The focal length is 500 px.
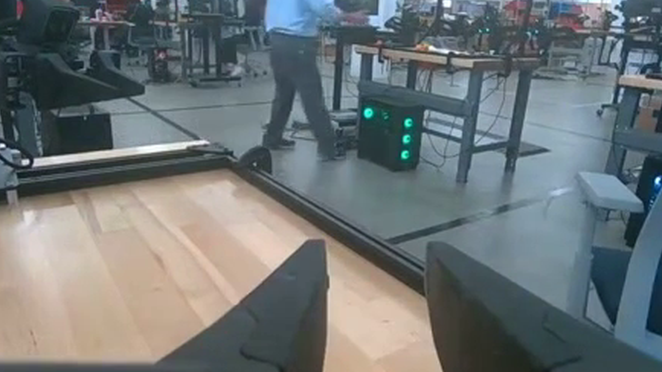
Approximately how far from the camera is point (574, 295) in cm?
126.8

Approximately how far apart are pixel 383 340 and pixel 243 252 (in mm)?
202

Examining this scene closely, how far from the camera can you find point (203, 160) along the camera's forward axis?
2.652 feet

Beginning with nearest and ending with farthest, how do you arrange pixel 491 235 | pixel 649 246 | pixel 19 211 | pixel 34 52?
pixel 34 52 < pixel 19 211 < pixel 649 246 < pixel 491 235

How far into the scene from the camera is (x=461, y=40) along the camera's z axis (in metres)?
3.570

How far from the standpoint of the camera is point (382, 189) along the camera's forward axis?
3.367 meters

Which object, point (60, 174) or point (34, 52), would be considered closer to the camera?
point (34, 52)

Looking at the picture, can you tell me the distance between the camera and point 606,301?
1227 millimetres

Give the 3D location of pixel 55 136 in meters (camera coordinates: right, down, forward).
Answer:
(-1.423, -0.256, 2.508)

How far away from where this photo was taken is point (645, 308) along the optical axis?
42.78 inches

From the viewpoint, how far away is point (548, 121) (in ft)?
14.888

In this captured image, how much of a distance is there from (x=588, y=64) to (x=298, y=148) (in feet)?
9.438

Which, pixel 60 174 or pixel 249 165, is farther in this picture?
pixel 249 165

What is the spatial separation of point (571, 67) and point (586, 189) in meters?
4.124

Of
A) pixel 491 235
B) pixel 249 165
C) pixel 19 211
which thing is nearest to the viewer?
pixel 19 211

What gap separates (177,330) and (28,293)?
15.3 cm

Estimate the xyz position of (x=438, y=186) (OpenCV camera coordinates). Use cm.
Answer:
(74.8, 0.5, 345.8)

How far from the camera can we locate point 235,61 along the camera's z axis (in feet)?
17.040

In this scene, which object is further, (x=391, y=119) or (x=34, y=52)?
(x=391, y=119)

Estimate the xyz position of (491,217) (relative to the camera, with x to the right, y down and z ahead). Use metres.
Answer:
(0.973, 0.189, 3.001)

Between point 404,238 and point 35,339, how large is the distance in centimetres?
236.2

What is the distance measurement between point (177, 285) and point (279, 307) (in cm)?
42.8

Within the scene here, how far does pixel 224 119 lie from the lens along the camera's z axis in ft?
14.640
